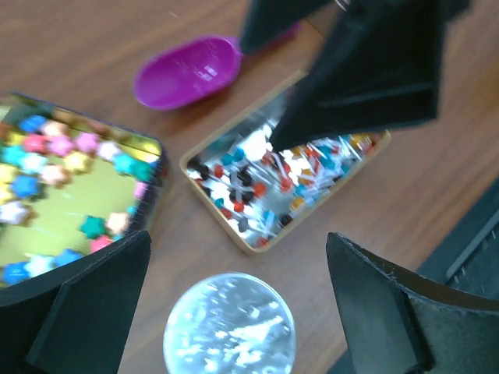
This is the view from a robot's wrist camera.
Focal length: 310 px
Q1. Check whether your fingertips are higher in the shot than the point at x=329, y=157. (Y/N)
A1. N

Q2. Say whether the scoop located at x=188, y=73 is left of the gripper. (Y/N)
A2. Y

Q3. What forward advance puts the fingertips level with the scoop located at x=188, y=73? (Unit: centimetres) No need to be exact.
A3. 25 centimetres

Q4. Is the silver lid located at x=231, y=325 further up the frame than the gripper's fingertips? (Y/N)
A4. N

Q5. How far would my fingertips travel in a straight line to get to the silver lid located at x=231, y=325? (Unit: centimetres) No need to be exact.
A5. 8 centimetres

